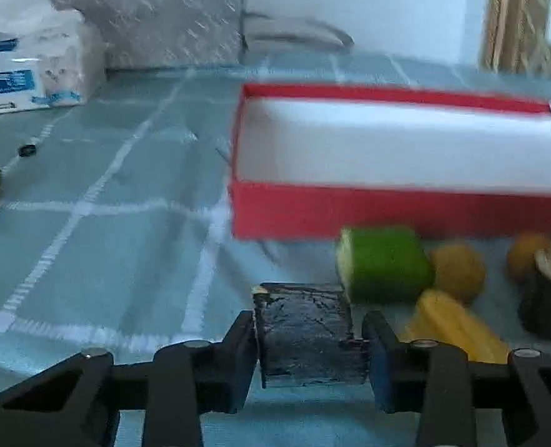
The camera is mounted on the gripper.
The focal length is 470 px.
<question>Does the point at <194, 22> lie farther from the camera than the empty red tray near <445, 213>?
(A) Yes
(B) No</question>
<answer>(A) Yes</answer>
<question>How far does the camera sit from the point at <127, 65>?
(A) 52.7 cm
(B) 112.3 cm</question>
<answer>(A) 52.7 cm</answer>
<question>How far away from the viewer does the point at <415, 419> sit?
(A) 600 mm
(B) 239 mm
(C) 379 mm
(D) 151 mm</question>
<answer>(D) 151 mm</answer>
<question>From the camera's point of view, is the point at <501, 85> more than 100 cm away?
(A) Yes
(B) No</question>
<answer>(B) No</answer>
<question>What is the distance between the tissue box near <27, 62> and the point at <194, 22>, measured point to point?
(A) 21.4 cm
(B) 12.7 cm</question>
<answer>(A) 21.4 cm</answer>
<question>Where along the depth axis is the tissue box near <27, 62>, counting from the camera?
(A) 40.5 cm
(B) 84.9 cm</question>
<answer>(A) 40.5 cm</answer>
